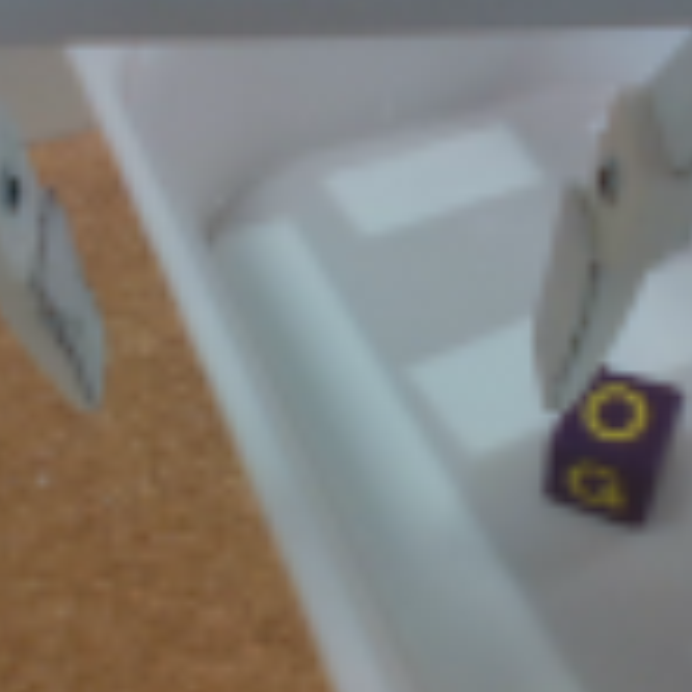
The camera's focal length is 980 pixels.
Query: I'd like to know which is nearer the camera: the spot at pixel (406, 79) or the spot at pixel (528, 303).
Result: spot at pixel (528, 303)
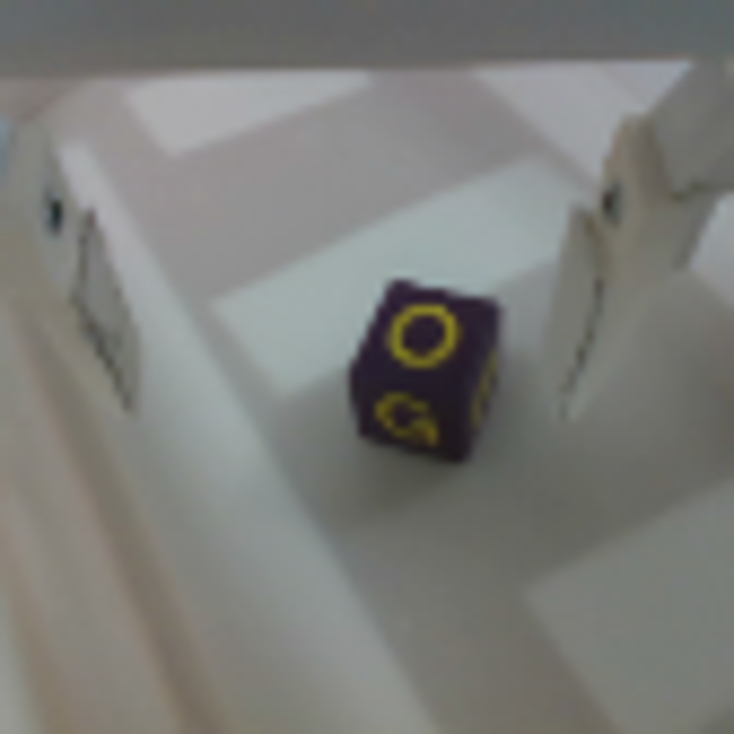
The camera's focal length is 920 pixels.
Query: I'd like to know which is nearer the camera: the spot at pixel (240, 589) or the spot at pixel (353, 135).
Result: spot at pixel (240, 589)
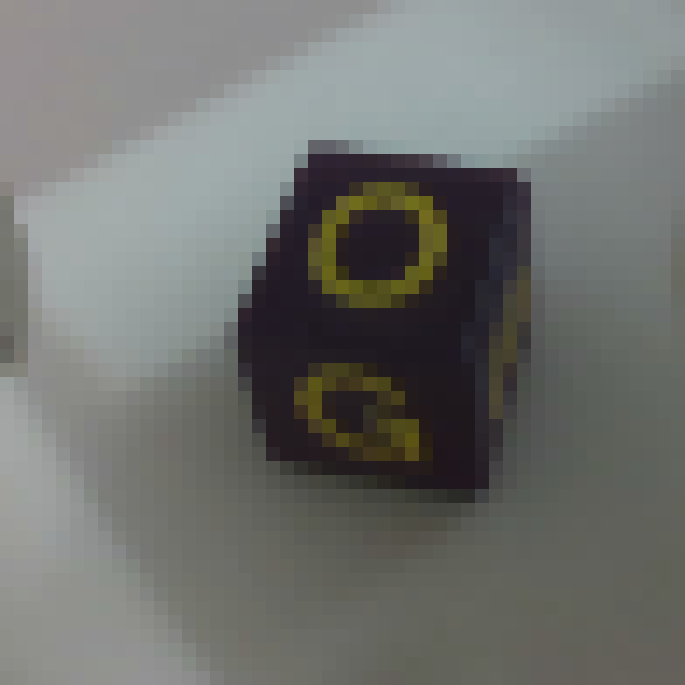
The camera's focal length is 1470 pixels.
Query: I'd like to know which is nearer the camera: the spot at pixel (398, 104) or the spot at pixel (300, 622).
Result: spot at pixel (300, 622)
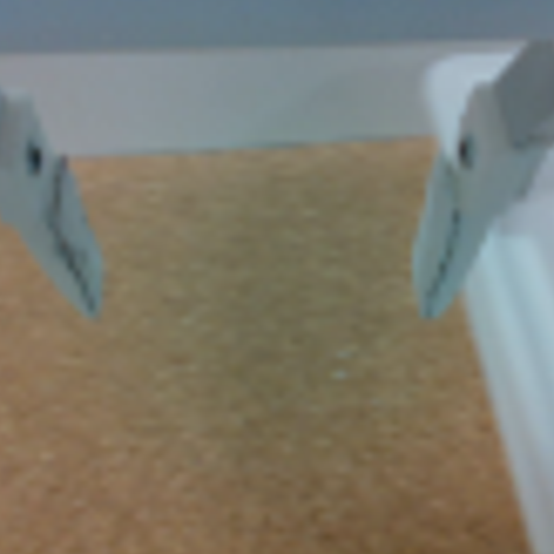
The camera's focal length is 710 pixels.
Query: I'd like to know which is nearer the camera: the spot at pixel (124, 388) or the spot at pixel (320, 70).
Result: spot at pixel (124, 388)
